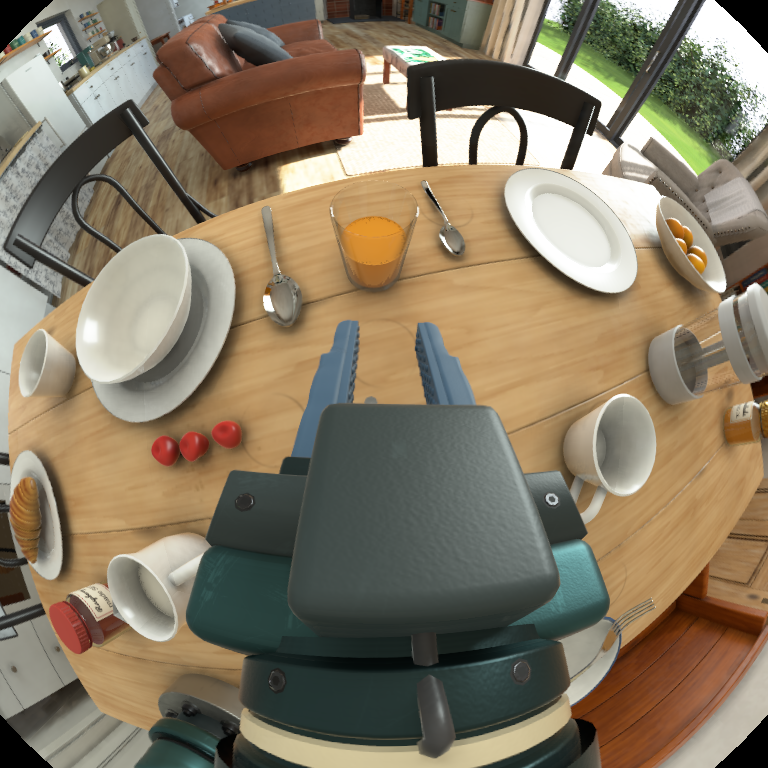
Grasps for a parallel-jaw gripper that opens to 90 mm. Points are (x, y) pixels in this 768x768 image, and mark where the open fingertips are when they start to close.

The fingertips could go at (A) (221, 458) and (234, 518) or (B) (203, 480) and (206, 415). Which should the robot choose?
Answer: B

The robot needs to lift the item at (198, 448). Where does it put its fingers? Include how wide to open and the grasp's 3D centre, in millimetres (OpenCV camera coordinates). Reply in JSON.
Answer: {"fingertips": [[198, 472], [200, 422]], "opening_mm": 49, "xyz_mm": [-179, 61, 254]}

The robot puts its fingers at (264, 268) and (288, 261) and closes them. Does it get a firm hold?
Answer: Yes

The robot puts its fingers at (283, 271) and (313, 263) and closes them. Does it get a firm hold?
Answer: No

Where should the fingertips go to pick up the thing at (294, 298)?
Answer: [[264, 269], [289, 262]]

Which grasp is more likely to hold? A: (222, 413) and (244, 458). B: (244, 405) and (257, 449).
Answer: A

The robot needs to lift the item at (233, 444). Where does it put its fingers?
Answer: [[230, 460], [236, 410]]

